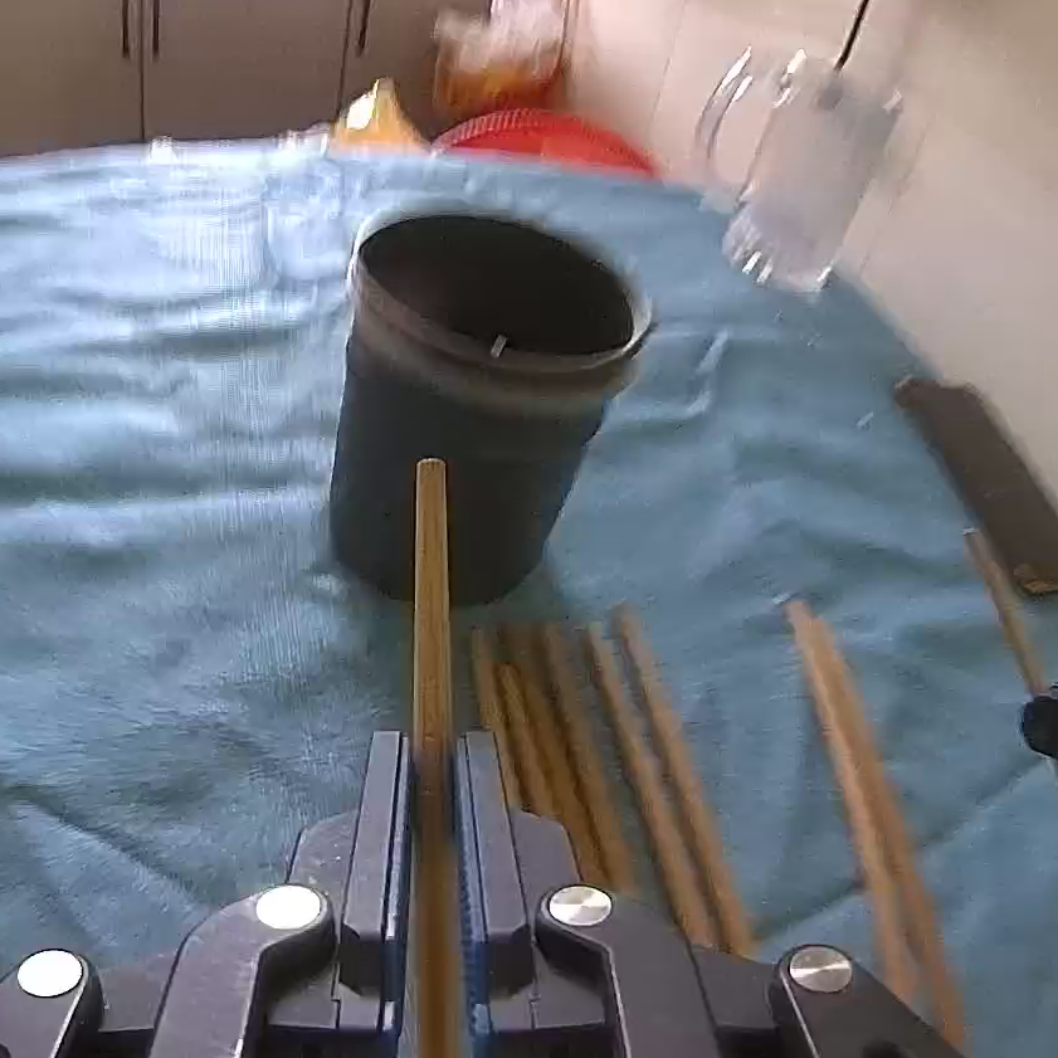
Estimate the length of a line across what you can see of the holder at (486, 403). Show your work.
Real span ≈ 12.3 cm
Edge pixels: (473, 606), (510, 215)
Span in the image = √((510 - 473)² + (606 - 215)²) = 393 px
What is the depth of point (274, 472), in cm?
27.5
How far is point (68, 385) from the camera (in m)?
0.287
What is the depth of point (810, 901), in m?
0.200
